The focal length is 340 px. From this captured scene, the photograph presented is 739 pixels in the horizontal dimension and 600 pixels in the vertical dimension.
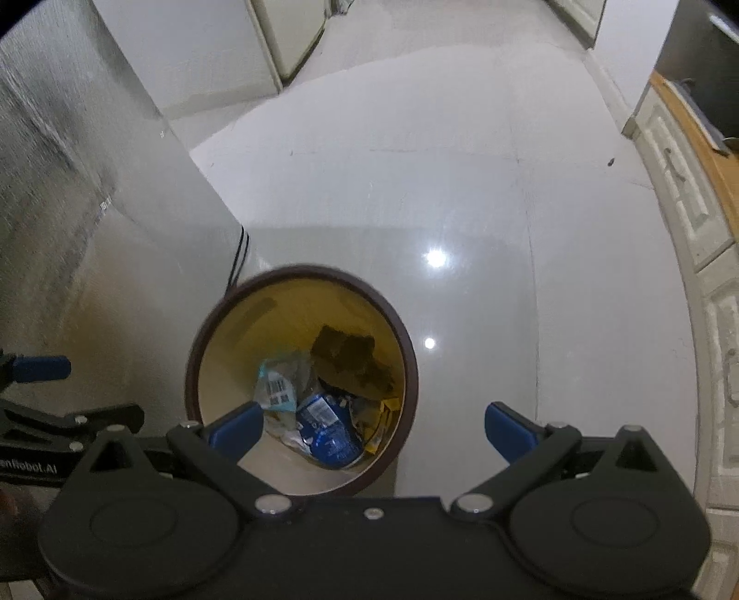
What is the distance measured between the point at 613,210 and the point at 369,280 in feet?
1.921

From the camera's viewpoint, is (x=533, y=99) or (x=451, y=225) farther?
(x=533, y=99)

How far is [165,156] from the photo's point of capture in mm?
396

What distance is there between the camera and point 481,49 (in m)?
0.889

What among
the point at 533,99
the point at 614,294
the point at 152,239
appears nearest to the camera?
the point at 152,239

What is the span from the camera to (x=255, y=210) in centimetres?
72.5

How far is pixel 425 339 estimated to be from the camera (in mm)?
589

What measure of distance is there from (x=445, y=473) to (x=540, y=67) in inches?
48.48

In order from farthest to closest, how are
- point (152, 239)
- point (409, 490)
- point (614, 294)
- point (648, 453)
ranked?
point (614, 294), point (409, 490), point (152, 239), point (648, 453)

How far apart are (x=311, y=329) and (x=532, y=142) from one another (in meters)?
0.701

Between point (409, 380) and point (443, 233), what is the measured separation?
1.368ft

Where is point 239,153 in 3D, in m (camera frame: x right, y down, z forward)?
(-0.383, -0.458, 0.807)

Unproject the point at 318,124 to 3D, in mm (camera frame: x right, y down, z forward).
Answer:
(-160, -521, 802)

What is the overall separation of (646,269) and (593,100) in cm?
62.1

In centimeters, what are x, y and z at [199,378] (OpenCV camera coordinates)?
(-20.0, 6.5, 34.4)

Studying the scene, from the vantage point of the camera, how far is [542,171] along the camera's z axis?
26.76 inches

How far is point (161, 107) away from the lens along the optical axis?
87.7 cm

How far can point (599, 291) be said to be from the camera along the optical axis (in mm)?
577

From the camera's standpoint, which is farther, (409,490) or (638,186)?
(638,186)

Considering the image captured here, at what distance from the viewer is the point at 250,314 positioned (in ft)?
1.306

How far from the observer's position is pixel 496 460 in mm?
508

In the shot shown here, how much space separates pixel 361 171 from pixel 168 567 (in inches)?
30.88
